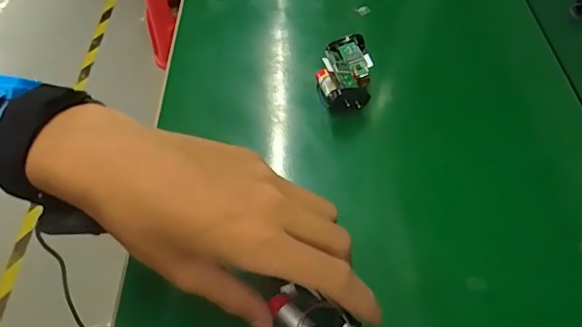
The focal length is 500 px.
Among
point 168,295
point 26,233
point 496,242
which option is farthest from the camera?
point 26,233

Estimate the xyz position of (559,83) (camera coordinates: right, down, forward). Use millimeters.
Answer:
(368, -110, 681)

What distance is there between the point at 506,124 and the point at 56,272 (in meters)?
1.038

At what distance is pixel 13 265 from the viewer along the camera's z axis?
3.831ft

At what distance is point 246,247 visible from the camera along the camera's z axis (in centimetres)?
22.6

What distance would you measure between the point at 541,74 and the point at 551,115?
6.0 cm

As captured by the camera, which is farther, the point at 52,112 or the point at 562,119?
the point at 562,119

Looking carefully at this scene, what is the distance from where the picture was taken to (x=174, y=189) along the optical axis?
227 millimetres

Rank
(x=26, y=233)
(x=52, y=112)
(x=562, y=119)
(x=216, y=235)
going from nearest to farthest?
(x=216, y=235) → (x=52, y=112) → (x=562, y=119) → (x=26, y=233)

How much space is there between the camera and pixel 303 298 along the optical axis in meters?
0.285

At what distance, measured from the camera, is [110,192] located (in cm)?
22.6

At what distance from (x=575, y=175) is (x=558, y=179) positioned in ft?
0.072

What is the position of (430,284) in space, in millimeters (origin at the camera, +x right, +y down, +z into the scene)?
(221, 192, 790)

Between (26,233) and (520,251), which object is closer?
(520,251)

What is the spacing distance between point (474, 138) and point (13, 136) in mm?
663

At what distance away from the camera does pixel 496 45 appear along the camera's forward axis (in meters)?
0.699

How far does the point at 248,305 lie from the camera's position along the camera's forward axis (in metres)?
0.269

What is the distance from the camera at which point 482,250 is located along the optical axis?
2.546 feet

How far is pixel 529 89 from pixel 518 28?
8.7 cm

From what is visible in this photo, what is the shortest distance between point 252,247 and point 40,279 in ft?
3.731

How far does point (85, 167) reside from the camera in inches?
8.98

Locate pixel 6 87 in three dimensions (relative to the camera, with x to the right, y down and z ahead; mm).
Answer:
(-145, -39, 254)
